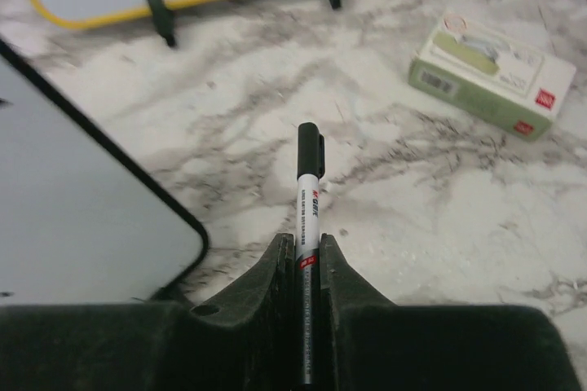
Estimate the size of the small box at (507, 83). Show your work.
Actual size ≈ 10.9 cm
Edges: (423, 45), (560, 107)
Apparent size = √((560 - 423)² + (107 - 45)²) = 150 px
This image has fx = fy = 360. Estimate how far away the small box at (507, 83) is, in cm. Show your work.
Depth = focal length · actual size / apparent size = 360 · 10.9 / 150 = 26.2 cm
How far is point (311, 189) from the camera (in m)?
0.160
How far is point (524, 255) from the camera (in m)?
0.255
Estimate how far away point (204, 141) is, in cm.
28.0
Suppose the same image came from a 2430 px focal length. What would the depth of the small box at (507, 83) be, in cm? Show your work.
Depth = focal length · actual size / apparent size = 2430 · 10.9 / 150 = 176.6 cm
